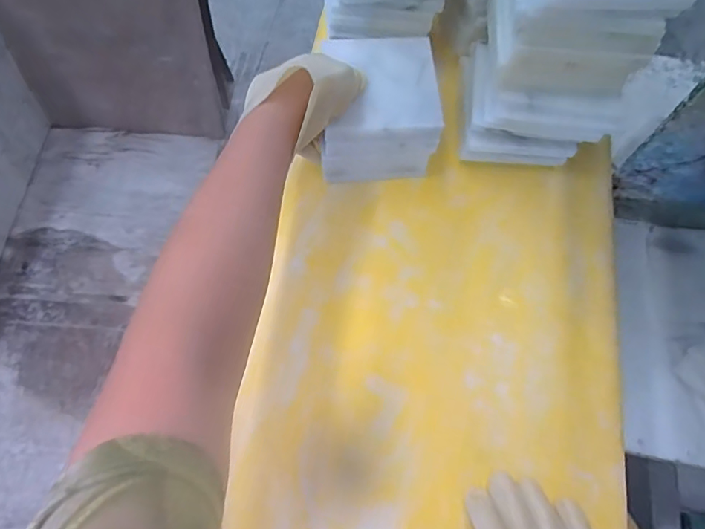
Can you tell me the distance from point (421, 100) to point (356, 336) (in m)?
0.212

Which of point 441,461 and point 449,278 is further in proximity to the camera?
point 449,278

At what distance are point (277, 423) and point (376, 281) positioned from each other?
0.150 metres

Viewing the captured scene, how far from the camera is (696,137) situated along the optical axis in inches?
17.07

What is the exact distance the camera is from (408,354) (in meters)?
0.426

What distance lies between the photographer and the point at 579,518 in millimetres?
376

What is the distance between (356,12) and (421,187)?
18.3 cm

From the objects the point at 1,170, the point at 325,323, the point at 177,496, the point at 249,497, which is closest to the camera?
the point at 177,496

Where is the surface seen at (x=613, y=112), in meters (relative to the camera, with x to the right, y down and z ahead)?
(0.212, -0.123, 0.416)

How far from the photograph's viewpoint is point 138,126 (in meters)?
1.138

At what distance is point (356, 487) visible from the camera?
38.5cm

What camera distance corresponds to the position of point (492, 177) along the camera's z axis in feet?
1.636

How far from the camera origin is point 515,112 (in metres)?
0.433

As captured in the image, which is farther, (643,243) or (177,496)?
(643,243)

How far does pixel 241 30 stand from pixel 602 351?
1.588 metres

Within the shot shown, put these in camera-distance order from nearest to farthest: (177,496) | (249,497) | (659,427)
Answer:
(177,496) → (249,497) → (659,427)

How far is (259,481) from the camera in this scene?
378mm

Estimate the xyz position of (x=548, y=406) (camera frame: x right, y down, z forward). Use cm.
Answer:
(15.9, 11.6, 41.2)

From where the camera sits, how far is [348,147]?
440mm

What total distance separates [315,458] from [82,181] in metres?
1.005

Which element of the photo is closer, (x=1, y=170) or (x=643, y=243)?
(x=643, y=243)

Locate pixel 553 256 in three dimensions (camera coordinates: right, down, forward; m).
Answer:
(0.183, -0.007, 0.464)

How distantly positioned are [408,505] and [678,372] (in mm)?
303
